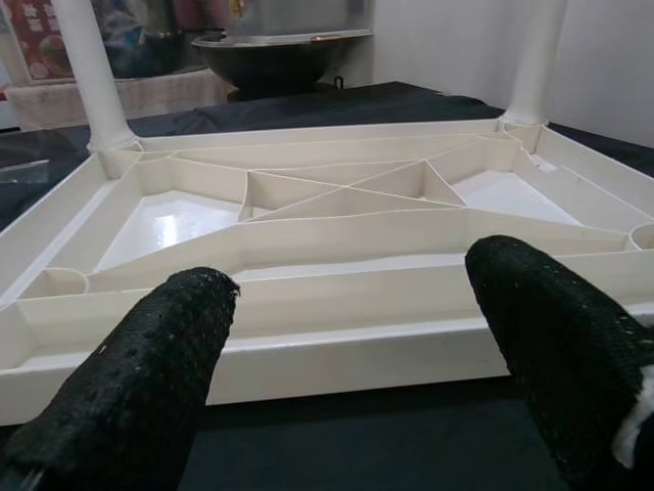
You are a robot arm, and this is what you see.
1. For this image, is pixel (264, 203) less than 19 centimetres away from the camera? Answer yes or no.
No.
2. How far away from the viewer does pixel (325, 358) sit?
Roughly 17.1 centimetres.
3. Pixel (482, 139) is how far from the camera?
Somewhere near 37.4 centimetres.
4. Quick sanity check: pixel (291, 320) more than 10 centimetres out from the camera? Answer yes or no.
Yes.
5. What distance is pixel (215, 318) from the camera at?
It's roughly 8.8 centimetres from the lens.
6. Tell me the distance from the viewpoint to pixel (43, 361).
Maybe 17.4 centimetres.
